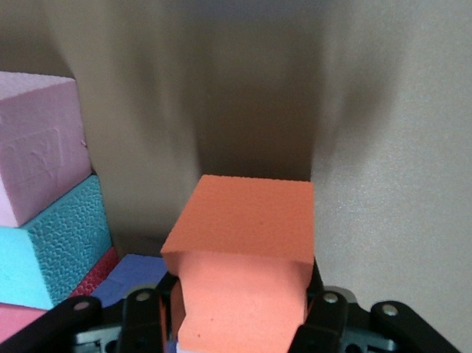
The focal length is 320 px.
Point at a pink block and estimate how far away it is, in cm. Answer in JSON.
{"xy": [45, 161], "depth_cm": 16.9}
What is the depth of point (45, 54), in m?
0.180
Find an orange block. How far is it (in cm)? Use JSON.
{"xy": [237, 247], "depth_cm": 11.6}
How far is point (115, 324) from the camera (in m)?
0.106
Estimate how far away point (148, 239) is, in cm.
22.2
